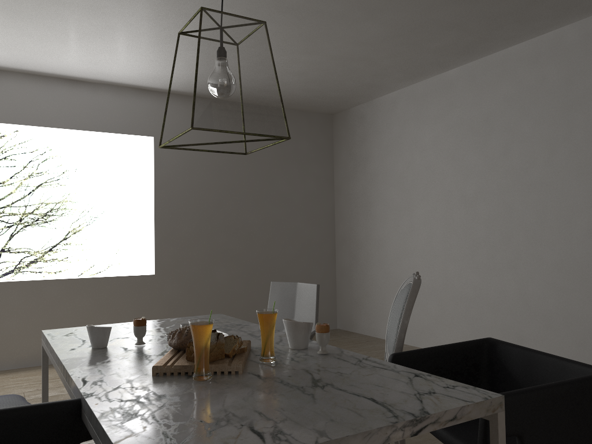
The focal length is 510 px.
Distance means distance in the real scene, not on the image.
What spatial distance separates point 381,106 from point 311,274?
6.21 feet

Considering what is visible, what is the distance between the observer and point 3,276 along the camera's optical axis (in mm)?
4397

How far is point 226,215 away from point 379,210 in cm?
150

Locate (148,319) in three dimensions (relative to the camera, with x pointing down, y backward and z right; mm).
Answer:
(875, -4604, -1327)

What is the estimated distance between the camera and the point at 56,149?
465cm

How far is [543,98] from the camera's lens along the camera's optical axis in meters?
3.56

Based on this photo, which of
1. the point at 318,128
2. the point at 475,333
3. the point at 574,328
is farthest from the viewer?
the point at 318,128

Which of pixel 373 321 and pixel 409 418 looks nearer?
pixel 409 418

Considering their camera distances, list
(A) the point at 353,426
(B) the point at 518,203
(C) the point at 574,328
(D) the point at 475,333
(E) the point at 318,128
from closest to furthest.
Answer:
(A) the point at 353,426 < (C) the point at 574,328 < (B) the point at 518,203 < (D) the point at 475,333 < (E) the point at 318,128

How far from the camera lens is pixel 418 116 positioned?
4601mm

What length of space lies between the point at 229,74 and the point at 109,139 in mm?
3813

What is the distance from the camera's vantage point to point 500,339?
12.6ft

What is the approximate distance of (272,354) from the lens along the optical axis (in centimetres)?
162

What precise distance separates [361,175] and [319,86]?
1.09 meters

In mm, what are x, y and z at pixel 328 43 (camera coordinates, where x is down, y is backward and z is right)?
(-1275, -3652, 229)

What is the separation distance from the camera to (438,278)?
4386mm

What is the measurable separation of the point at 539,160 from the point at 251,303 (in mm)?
2924

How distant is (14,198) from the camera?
4463 mm

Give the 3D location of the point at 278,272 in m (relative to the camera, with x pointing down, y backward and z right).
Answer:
(0.52, -5.31, -0.18)

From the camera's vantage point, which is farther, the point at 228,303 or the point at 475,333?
the point at 228,303

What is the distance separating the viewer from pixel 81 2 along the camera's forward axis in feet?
9.78

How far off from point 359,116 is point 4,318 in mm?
3720

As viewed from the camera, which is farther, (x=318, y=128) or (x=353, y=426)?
(x=318, y=128)
